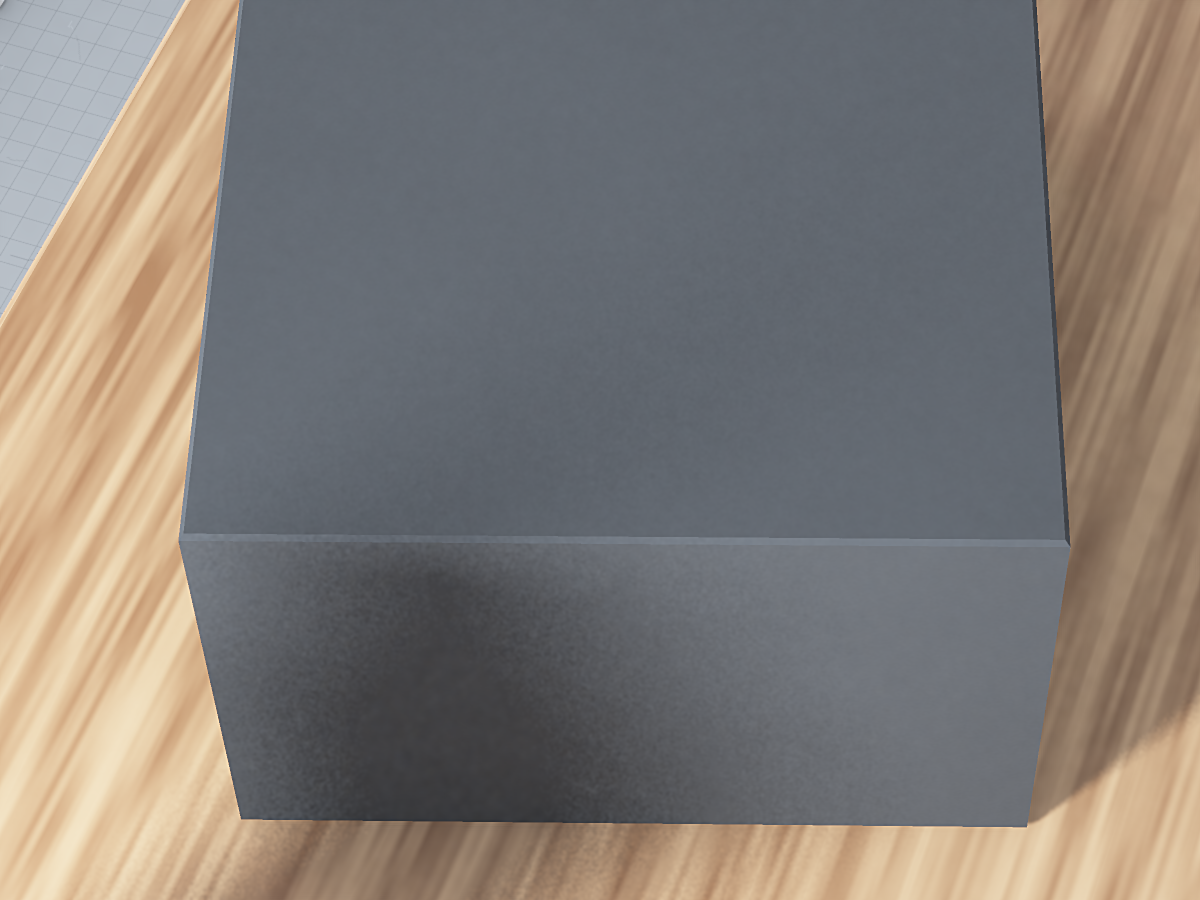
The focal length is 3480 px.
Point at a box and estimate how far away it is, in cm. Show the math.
Location: (631, 413)
Opposite edges: (193, 413), (1061, 413)
Size in pixels = 1061 - 193 = 868 px
Real size ≈ 13.4 cm
Distance = focal length * real size / size in pixels = 3480 * 13.4 / 868 = 53.7 cm
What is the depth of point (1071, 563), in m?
0.62
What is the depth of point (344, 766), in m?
0.58
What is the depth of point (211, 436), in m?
0.54
